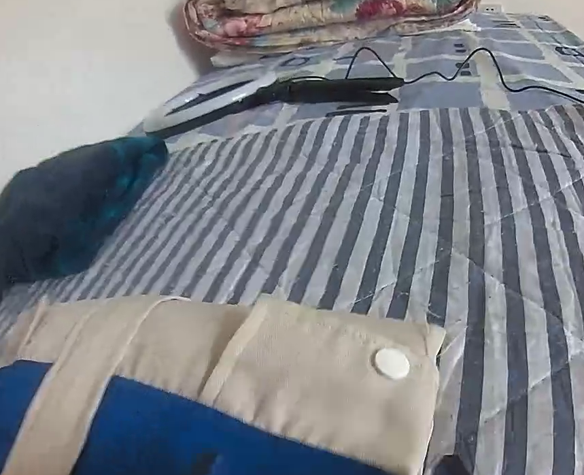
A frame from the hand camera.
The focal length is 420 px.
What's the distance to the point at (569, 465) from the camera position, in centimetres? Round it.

12

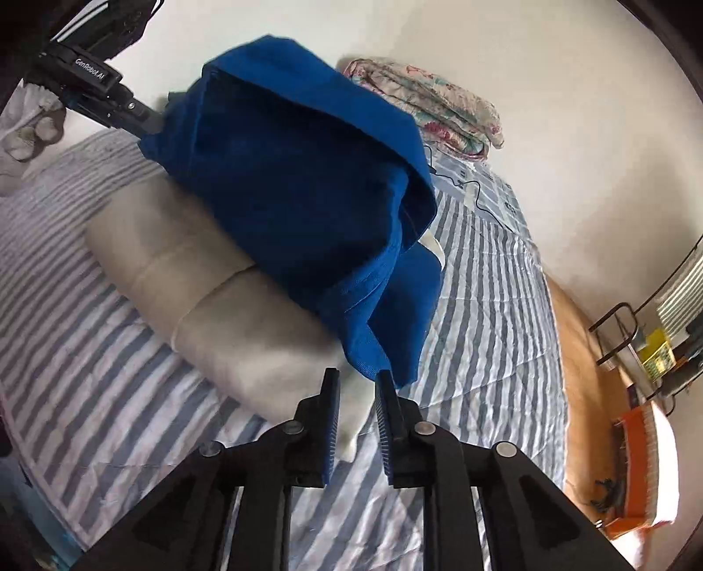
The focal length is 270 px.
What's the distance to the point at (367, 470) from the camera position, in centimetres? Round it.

17

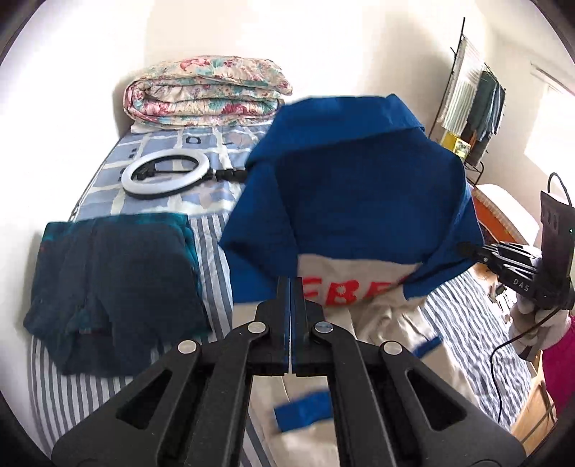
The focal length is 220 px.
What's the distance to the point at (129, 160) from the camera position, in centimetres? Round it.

58

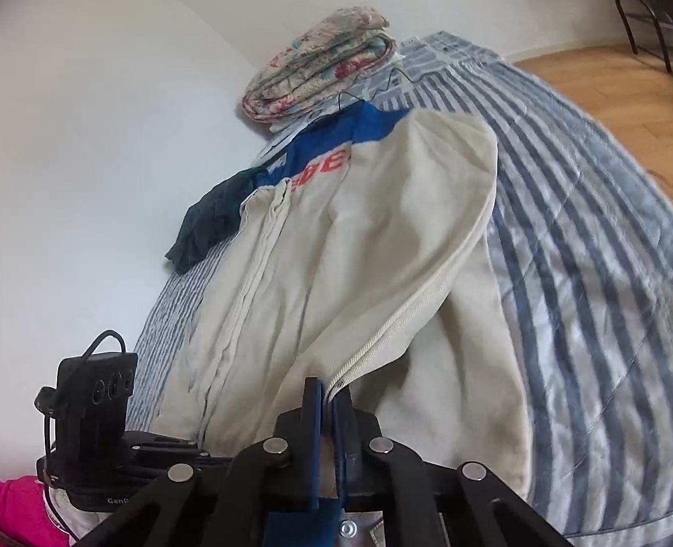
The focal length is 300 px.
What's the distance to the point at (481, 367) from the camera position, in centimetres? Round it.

16

